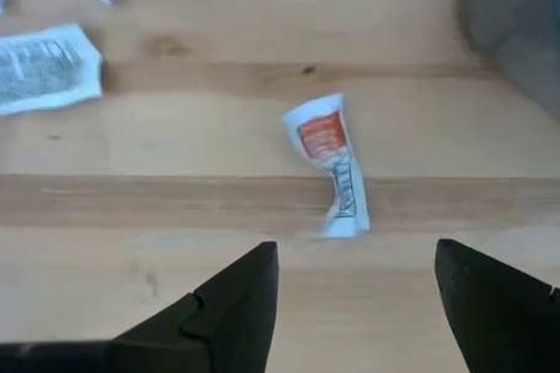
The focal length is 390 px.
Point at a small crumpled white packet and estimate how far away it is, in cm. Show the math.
Pixel: (327, 162)
Opposite edges: (311, 100), (344, 235)
Size in pixels = √((344 − 311)² + (235 − 100)²) = 139 px
Physical size ≈ 6.3 cm
Distance = focal length × physical size / size in pixels = 390 × 6.3 / 139 = 17.7 cm
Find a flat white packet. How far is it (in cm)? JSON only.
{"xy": [20, 71], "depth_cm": 15.3}
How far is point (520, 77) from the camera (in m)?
0.154
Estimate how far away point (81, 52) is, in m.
0.150
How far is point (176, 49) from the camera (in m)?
0.151
